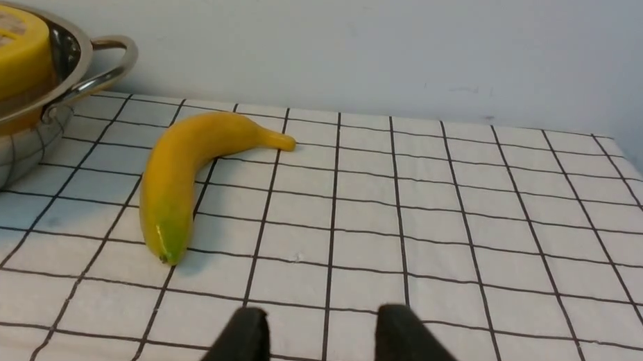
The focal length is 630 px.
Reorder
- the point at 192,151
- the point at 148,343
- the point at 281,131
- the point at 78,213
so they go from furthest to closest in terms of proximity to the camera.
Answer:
1. the point at 281,131
2. the point at 192,151
3. the point at 78,213
4. the point at 148,343

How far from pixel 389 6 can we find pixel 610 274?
0.280m

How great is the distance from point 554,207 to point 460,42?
6.78 inches

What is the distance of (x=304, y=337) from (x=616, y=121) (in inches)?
16.31

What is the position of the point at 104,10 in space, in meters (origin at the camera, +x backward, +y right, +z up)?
(-0.558, -0.193, 0.151)

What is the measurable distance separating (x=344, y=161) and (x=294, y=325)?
196 mm

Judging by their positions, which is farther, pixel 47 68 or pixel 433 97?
pixel 433 97

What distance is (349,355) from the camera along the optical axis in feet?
1.112

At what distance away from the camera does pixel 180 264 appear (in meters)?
0.390

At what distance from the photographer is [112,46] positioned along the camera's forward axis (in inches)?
19.83

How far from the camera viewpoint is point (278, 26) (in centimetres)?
56.2

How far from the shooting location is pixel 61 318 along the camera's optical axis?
0.342 metres

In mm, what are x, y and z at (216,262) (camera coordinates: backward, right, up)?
(-394, -66, -52)

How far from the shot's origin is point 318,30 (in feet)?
1.846

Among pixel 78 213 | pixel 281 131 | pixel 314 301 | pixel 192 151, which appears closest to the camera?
pixel 314 301

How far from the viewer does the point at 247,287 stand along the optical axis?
1.239 feet

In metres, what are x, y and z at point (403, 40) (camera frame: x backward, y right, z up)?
(-0.566, 0.073, 0.125)

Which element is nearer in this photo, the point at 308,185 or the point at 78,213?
the point at 78,213

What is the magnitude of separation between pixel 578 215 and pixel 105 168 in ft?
1.184

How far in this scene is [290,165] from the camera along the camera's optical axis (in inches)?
19.98

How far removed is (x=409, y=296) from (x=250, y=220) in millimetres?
123

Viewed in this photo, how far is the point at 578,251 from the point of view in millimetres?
444

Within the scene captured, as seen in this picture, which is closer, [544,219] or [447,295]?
[447,295]
